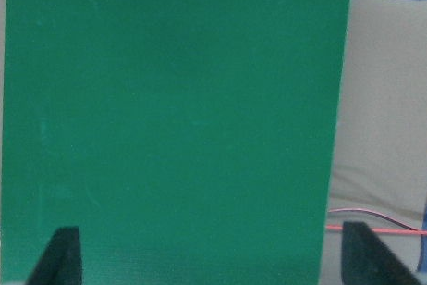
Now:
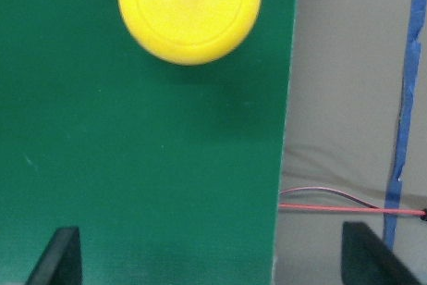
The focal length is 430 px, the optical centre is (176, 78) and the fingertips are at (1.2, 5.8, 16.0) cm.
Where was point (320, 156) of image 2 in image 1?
[357, 177]
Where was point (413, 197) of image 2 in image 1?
out of view
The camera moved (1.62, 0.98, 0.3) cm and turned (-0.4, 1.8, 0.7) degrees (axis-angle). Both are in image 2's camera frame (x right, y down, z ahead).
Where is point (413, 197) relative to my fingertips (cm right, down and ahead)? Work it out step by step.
In image 1: out of view, so can't triangulate
Depth by eye ≈ 28.1 cm
Right of the camera = (x − centre x) × depth ÷ focal length = (413 − 176) × 28.1 ÷ 430 = 15.5 cm
Down from the camera = (y − centre y) × depth ÷ focal length = (197 − 78) × 28.1 ÷ 430 = 7.8 cm
From the fingertips = (right, down, depth) − fingertips = (15.5, 7.8, 28.1) − (1.2, 5.8, 16.0) = (14.3, 2.0, 12.1) cm
Between the fingers? no
